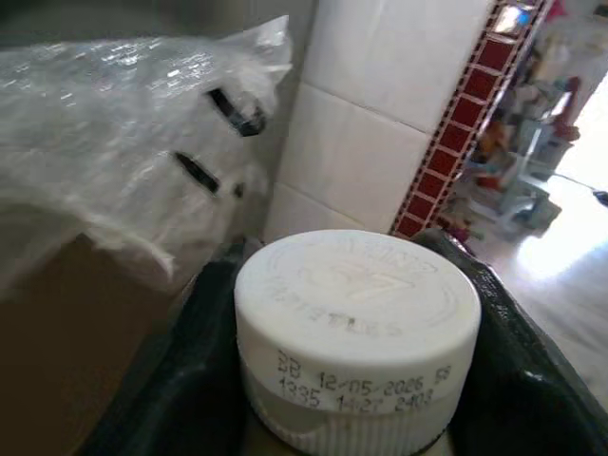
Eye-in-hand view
Along the viewing direction, how far away is the spot at (x=461, y=130)? A rough figure will do.
=> 27 inches
what depth is the spot at (x=99, y=119) at
A rough figure will do.
=> 12 inches
Camera-to-spot at (x=170, y=97) range? A rough figure will do.
=> 13 inches
camera to the spot at (x=379, y=96) distance pls
A rough figure will do.
=> 30 inches
Find the distance between the spot at (x=391, y=122) and the camera. A rough figure will do.
=> 30 inches
Next, the distance between the spot at (x=261, y=289) and the spot at (x=391, y=122). A rough figure will do.
=> 29 inches
